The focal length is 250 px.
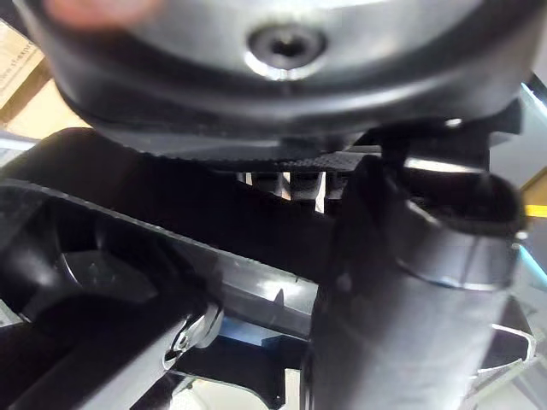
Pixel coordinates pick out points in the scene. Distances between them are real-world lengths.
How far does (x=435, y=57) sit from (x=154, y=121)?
49 millimetres

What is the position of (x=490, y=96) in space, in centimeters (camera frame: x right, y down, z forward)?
(3.4, -2.1, 4.3)

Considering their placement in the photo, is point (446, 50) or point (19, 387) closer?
point (446, 50)

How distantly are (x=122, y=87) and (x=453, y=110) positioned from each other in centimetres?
5.8

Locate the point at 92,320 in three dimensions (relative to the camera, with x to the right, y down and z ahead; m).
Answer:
(-0.107, 0.057, 0.143)

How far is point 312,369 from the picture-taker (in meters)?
0.078

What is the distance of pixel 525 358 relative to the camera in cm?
14.4

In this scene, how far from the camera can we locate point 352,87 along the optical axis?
0.041 meters

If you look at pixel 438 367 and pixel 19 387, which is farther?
pixel 19 387

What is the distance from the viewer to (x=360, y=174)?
5.4 centimetres

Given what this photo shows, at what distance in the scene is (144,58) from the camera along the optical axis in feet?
0.135

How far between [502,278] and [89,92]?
0.079 m

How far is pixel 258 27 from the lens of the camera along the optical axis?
0.121 ft

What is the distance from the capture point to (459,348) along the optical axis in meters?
0.048

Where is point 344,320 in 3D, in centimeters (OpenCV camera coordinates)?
(1.3, 2.3, 5.9)

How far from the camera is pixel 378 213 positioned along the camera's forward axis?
0.048m

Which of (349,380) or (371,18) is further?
(349,380)

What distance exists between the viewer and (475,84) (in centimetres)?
4.0

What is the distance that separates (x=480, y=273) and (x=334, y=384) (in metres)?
0.045

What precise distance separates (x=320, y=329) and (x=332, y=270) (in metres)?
0.018
